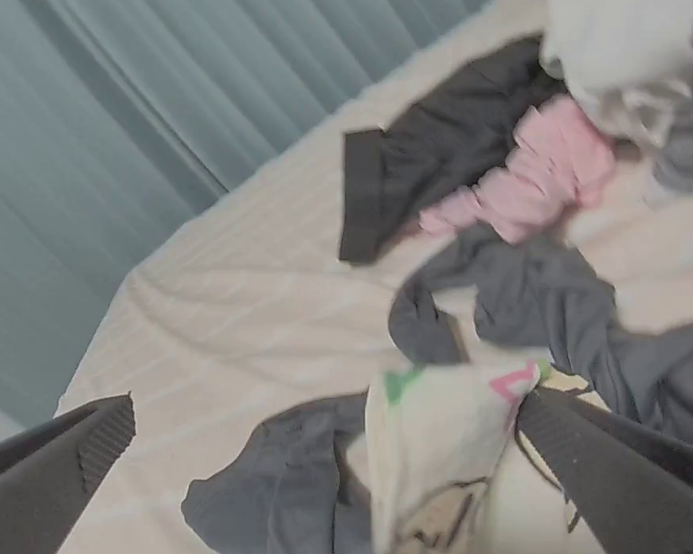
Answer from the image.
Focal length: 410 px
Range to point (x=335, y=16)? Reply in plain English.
Depth: 1051mm.
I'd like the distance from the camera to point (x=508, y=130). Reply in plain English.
Depth: 329mm.
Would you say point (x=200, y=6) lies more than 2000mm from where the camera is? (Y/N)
N.
